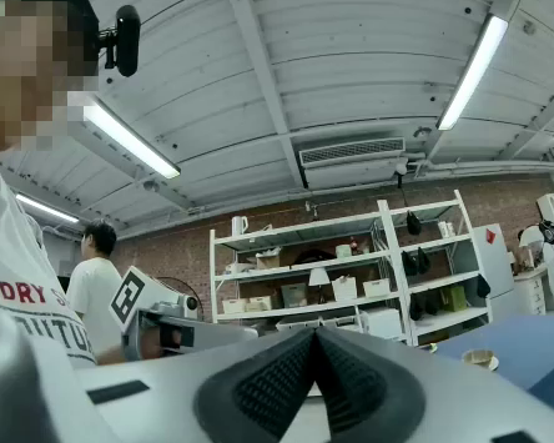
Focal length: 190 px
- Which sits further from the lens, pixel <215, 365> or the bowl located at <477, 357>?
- The bowl located at <477, 357>.
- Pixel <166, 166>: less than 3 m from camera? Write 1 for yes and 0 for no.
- 1
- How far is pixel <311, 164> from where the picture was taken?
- 2.07 m.
